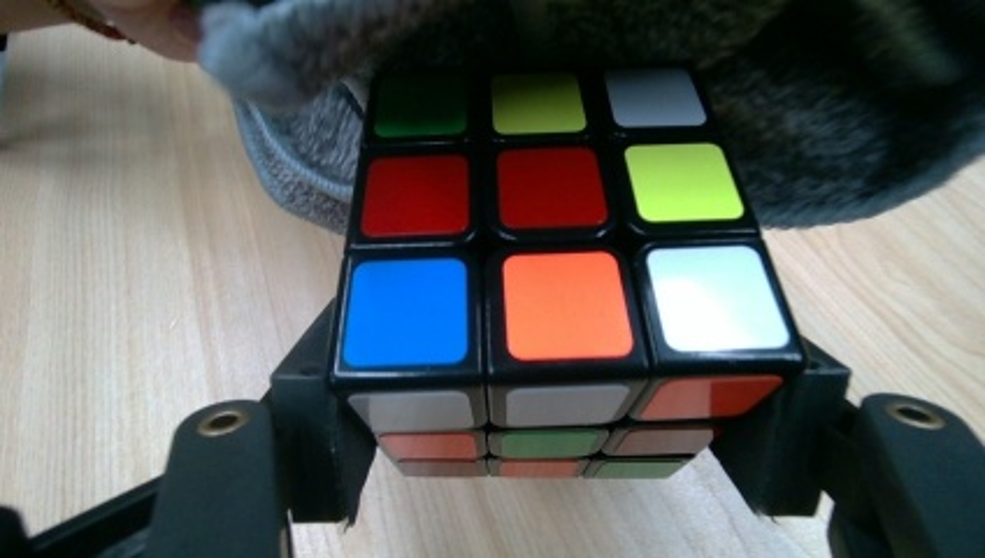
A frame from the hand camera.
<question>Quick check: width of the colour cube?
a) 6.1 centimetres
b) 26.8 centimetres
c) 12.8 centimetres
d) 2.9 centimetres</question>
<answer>a)</answer>
